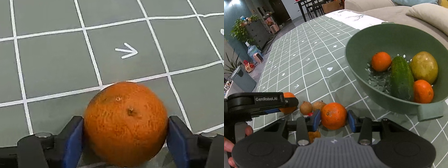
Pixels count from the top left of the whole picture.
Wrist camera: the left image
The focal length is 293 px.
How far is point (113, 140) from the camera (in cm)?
13.1
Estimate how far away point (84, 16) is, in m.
0.212
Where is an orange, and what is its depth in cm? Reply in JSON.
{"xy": [126, 123], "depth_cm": 13.1}
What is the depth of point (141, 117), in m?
0.133
